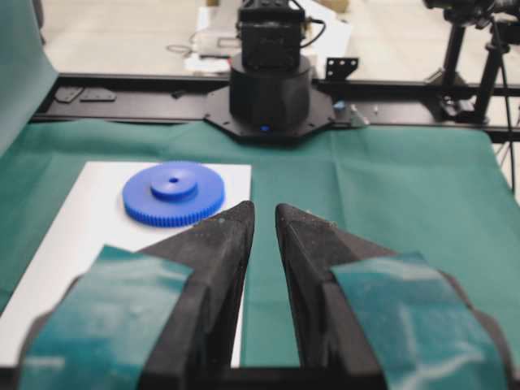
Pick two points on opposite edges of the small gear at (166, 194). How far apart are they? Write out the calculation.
Real size: about 11.3 cm
Opposite edges: (123, 198), (223, 190)
Size in the image = sqrt((223 - 123)^2 + (198 - 190)^2) = 100 px
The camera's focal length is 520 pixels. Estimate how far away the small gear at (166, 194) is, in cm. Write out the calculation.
Distance = focal length * real size / size in the image = 520 * 11.3 / 100 = 58.8 cm
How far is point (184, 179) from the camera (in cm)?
59.2
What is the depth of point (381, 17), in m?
3.341
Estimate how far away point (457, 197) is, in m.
0.613
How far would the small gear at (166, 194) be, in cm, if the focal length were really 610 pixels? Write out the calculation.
Distance = focal length * real size / size in the image = 610 * 11.3 / 100 = 68.9 cm
